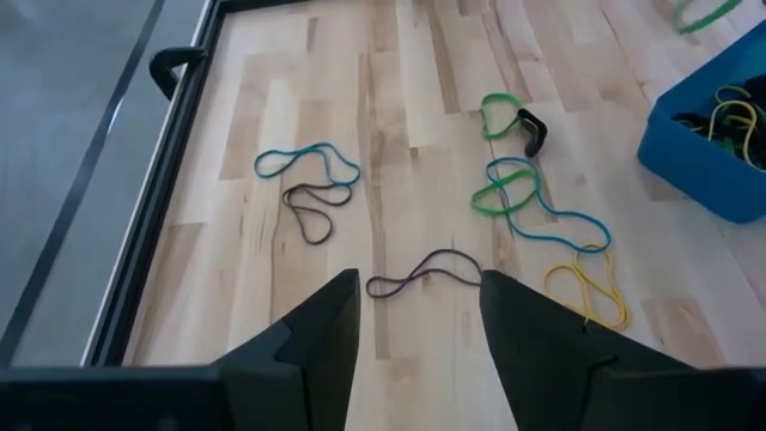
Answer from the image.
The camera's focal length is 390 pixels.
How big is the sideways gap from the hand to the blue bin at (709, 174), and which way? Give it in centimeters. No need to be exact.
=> right: 26
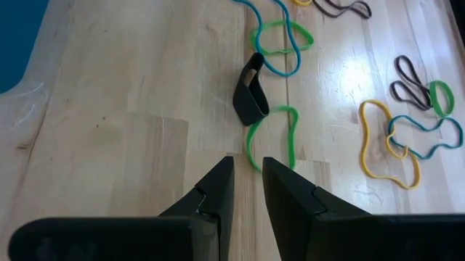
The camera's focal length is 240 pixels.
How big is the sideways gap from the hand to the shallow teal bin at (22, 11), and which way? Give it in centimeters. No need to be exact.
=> left: 15
